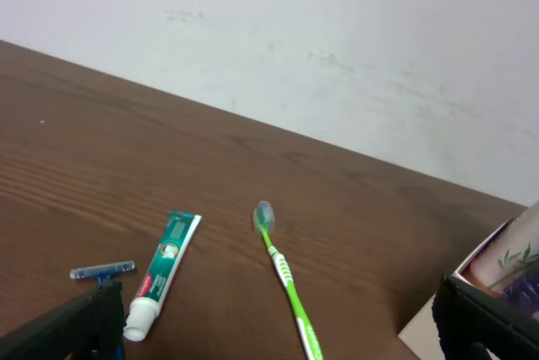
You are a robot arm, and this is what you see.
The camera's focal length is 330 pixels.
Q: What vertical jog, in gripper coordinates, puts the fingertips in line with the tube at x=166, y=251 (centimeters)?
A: down 10.7
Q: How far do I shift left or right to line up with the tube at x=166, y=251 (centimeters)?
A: left 9.1
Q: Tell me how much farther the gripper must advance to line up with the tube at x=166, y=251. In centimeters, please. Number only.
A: 15.4
